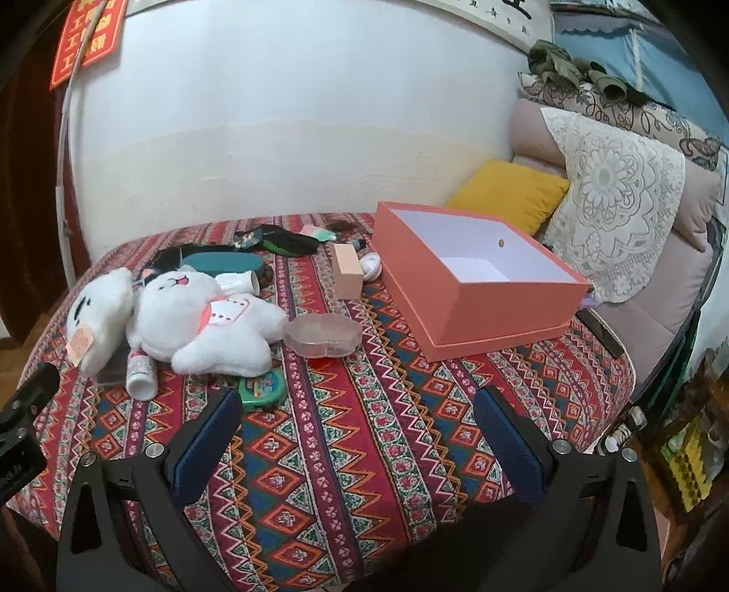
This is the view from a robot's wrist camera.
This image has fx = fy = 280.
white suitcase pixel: no white suitcase in this image
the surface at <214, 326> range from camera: 28.9 cm
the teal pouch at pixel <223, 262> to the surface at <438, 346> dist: 35.9 cm
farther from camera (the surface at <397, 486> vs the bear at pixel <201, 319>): the bear at pixel <201, 319>
